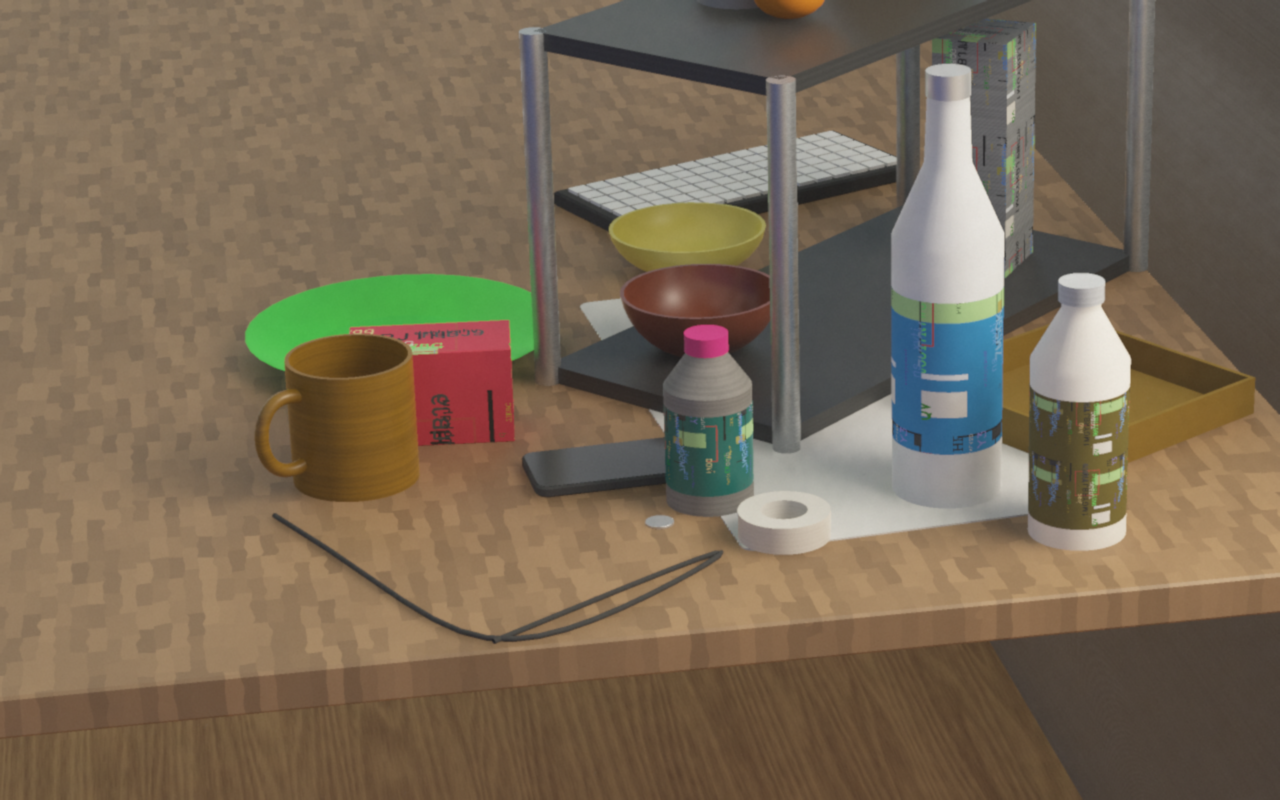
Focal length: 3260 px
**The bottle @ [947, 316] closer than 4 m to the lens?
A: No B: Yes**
B

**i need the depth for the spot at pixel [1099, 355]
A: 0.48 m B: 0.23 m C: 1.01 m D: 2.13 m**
D

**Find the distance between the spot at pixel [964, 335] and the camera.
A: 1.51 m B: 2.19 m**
B

